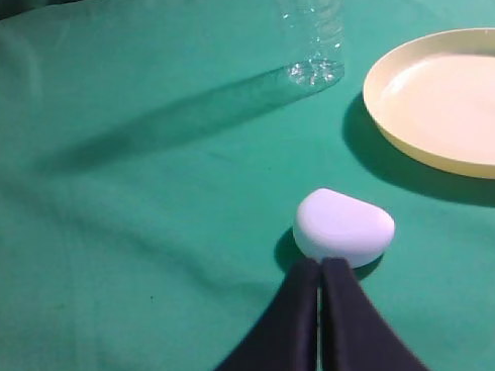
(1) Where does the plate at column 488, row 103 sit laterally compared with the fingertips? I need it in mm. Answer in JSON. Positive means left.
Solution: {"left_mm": -130}
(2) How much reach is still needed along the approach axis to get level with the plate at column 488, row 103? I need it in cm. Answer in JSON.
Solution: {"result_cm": 27.1}
